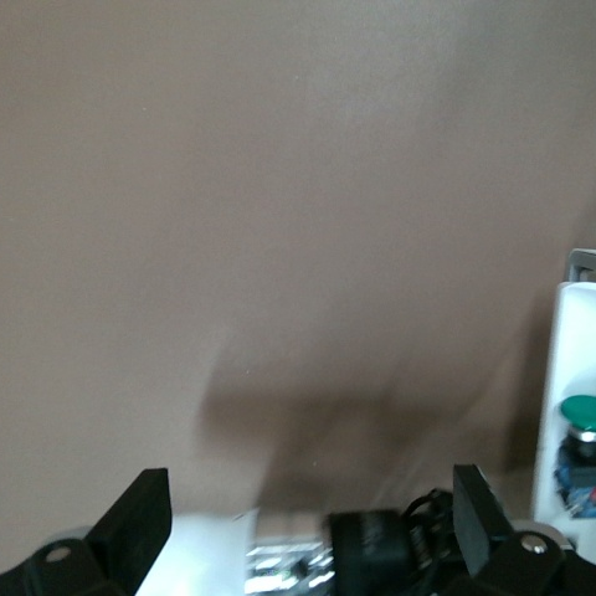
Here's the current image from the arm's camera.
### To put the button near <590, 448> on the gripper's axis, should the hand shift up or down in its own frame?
down

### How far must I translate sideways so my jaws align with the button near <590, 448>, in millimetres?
right: 189

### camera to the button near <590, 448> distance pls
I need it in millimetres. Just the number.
341

